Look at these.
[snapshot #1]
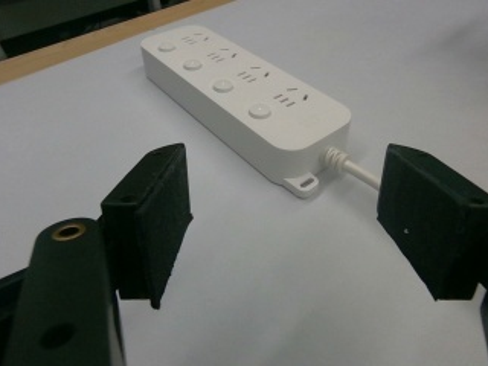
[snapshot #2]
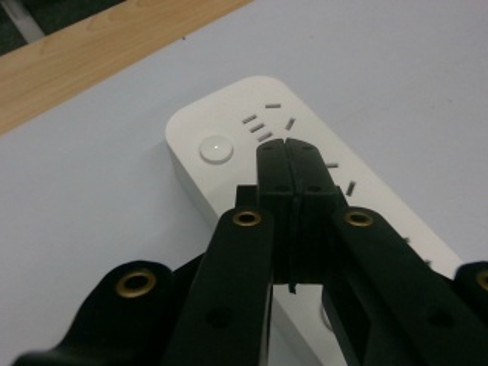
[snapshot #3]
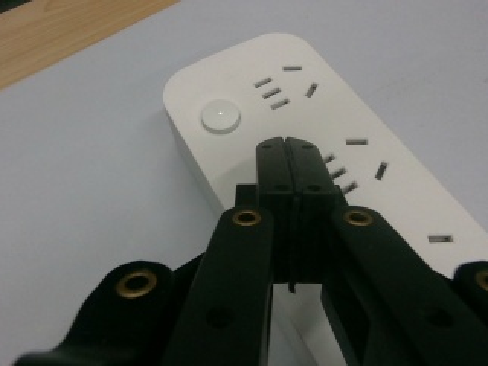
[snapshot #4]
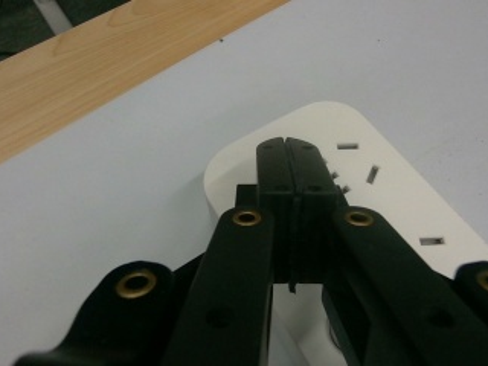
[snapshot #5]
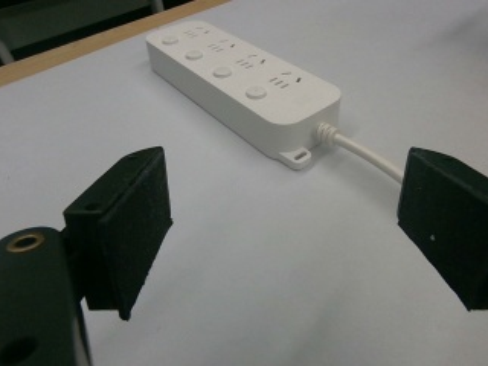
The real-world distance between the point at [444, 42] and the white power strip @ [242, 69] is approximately 249 millimetres.
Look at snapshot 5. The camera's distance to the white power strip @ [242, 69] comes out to 270 millimetres.
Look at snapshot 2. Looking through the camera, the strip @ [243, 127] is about 157 millimetres away.
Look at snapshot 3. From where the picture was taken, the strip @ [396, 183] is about 110 millimetres away.
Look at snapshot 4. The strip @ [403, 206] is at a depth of 108 millimetres.
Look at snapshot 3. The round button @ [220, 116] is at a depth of 125 millimetres.
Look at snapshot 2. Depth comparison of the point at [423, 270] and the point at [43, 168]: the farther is the point at [43, 168].
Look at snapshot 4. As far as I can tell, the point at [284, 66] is 181 millimetres from the camera.
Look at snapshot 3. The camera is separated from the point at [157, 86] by 175 millimetres.
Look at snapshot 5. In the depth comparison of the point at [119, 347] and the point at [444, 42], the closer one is the point at [119, 347].
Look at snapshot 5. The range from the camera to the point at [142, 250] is 89 millimetres.
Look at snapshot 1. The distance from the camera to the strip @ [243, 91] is 243 millimetres.
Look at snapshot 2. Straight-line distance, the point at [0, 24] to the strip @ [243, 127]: 1488 millimetres.
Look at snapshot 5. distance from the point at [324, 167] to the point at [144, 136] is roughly 142 millimetres
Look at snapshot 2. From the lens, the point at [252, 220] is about 75 millimetres away.
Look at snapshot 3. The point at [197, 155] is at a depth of 121 millimetres.
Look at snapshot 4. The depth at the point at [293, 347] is 94 millimetres.
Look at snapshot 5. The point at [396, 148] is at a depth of 236 millimetres.
